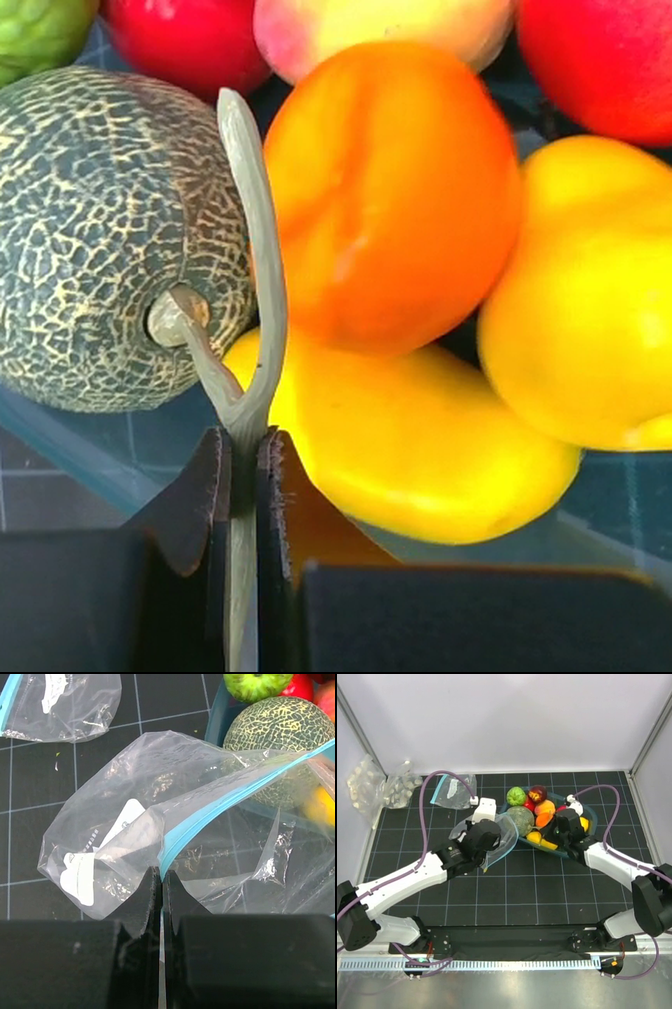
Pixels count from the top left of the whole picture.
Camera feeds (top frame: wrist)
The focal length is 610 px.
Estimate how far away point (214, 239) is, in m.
0.178
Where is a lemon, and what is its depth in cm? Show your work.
Position in the image: (427, 450)
Edges: (401, 534), (446, 353)
Size in the image = √((446 - 401)² + (534 - 353)²) = 187 px
True size ≈ 5.6 cm
Distance = focal length · true size / size in the image = 610 · 5.6 / 187 = 18.3 cm
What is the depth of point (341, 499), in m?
0.188
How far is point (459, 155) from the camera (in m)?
0.140
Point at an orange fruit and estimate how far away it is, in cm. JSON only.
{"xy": [388, 187], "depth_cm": 14.0}
